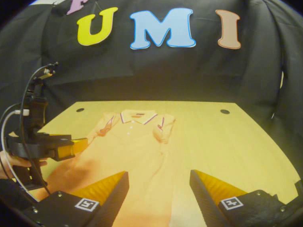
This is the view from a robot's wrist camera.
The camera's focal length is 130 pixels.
the table at [242, 150] or pixel [61, 170] nearer camera - Pixel [61, 170].
nearest pick (the shirt at [134, 158], pixel [90, 118]) - The shirt at [134, 158].
far object pixel [101, 190] vs pixel [87, 155] - Pixel [87, 155].
camera proximity pixel [102, 136] vs pixel [73, 105] - Pixel [102, 136].
pixel [93, 75] distance to camera - 0.711 m.
distance between the shirt at [134, 158] and pixel [102, 136] - 0.174 m.
line length pixel [93, 75] to the table at [242, 150] - 0.881 m.
